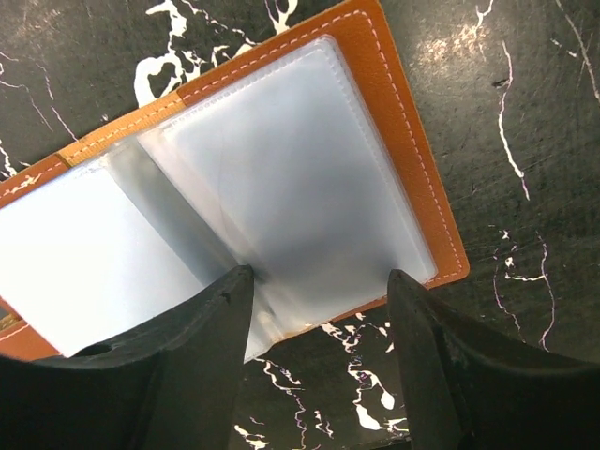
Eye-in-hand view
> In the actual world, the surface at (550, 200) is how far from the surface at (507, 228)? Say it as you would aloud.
seventeen millimetres
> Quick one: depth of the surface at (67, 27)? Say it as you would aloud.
one hundred ten millimetres
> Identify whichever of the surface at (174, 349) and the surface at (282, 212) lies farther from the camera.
the surface at (282, 212)
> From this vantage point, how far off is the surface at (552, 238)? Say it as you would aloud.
one hundred forty-three millimetres
